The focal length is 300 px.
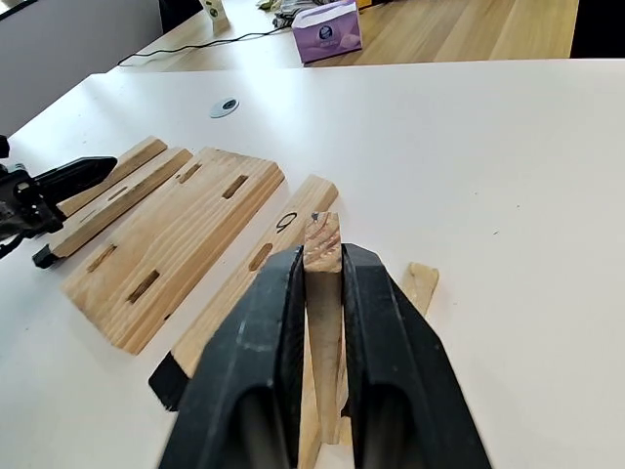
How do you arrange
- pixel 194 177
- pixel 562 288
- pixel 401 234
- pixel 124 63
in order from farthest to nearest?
pixel 124 63 > pixel 194 177 > pixel 401 234 > pixel 562 288

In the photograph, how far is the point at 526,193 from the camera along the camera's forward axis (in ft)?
0.836

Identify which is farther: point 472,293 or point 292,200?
point 292,200

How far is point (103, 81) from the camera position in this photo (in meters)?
0.872

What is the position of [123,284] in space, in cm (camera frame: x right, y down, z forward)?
(-19.3, 4.2, 29.2)

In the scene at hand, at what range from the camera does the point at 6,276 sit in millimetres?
412

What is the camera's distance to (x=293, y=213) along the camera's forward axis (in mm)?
296

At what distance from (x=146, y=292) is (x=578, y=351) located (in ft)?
1.094

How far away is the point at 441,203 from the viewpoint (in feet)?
0.902

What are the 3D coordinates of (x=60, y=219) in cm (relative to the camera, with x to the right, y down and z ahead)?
(-26.7, -2.3, 30.4)

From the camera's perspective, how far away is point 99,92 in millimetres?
819

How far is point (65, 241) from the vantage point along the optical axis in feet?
1.248

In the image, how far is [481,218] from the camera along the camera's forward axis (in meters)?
0.254

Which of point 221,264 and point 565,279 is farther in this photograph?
point 221,264

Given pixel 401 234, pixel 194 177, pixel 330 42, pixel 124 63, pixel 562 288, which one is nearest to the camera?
pixel 562 288

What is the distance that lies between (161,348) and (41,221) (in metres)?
0.173

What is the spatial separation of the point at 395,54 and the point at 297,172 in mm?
312

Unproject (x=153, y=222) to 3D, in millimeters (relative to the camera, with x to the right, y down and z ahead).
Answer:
(-192, -22, 344)

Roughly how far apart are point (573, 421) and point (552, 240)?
4.86 inches

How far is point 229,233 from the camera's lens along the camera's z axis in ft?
1.031

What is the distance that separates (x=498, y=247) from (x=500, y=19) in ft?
1.517

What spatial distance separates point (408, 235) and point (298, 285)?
0.201 metres

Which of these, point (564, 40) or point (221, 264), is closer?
point (221, 264)
